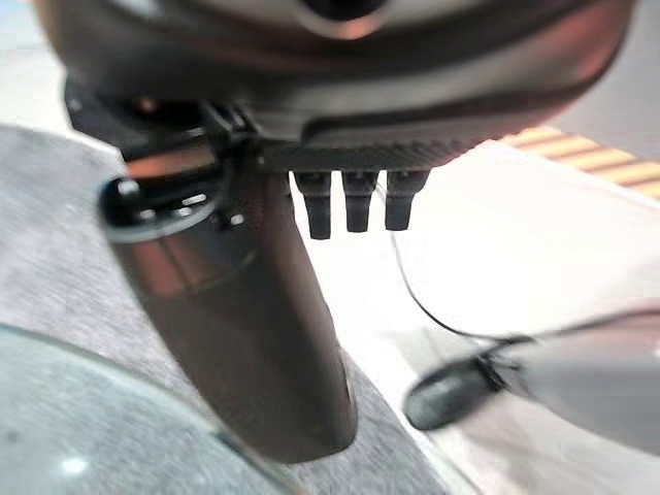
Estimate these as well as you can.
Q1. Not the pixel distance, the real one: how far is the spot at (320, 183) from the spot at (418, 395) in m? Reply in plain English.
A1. From the spot at (320, 183) to the spot at (418, 395) it is 0.515 m.

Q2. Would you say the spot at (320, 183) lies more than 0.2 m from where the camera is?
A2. No.

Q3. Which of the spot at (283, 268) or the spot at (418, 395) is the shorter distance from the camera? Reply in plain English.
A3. Weighing the spot at (283, 268) against the spot at (418, 395) for camera distance, the nearer is the spot at (283, 268).

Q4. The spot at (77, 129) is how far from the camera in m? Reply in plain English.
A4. The estimated depth of the spot at (77, 129) from the camera is 0.050 m.

